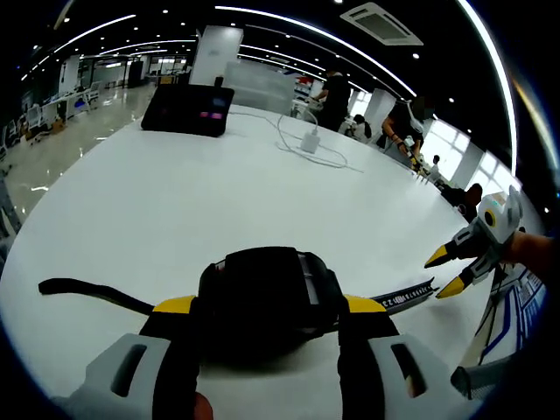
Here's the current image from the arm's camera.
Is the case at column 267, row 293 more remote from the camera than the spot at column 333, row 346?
No

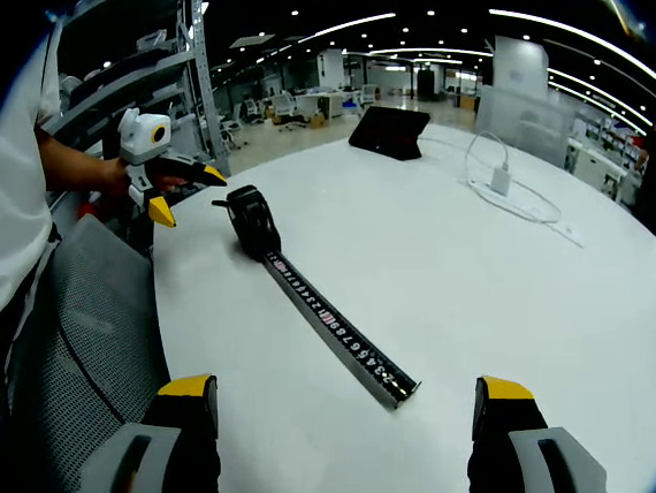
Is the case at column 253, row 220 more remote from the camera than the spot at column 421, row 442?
Yes

